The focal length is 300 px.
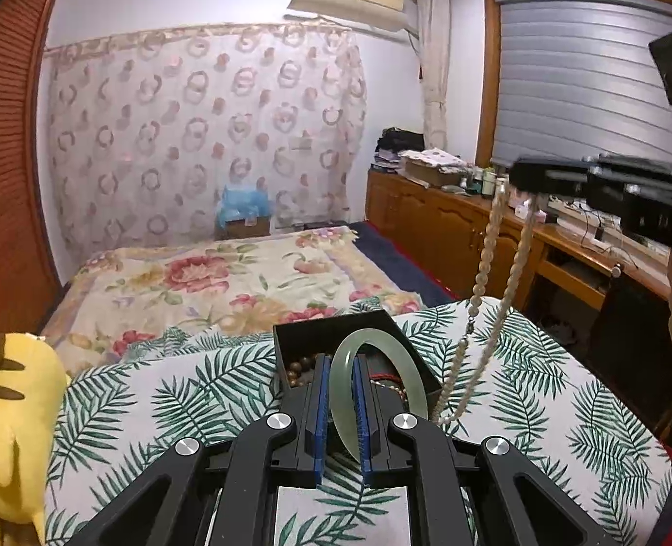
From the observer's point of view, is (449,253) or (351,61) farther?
(351,61)

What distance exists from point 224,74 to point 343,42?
0.892 metres

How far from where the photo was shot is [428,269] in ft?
6.031

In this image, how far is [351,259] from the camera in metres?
1.282

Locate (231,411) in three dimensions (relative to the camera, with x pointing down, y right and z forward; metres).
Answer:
(0.135, -0.105, 0.260)

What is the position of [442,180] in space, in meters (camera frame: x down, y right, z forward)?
(-0.572, 0.647, 1.692)

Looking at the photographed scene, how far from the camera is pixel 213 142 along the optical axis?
174.6 cm

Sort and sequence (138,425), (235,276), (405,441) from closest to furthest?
(405,441), (138,425), (235,276)

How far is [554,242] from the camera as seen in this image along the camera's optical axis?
1.048 m

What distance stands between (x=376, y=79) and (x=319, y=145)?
0.731m

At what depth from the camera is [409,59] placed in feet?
6.444

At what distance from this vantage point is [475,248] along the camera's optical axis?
58.19 inches

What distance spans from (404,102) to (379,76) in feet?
0.985

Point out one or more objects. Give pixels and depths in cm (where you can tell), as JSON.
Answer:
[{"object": "floral bed cover", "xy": [221, 279], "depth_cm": 106.0}, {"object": "pale green jade bangle", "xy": [415, 376]}, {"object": "palm-leaf cloth", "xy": [148, 410], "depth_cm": 24.0}, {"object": "wooden sideboard", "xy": [439, 221], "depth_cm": 169.4}, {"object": "yellow plush toy", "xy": [3, 420]}, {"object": "necklace", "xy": [488, 250]}]

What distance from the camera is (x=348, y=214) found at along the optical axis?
231.1 centimetres

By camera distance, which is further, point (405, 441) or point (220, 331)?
point (220, 331)

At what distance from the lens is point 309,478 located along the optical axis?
0.214 feet

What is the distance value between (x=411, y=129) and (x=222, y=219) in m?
1.629
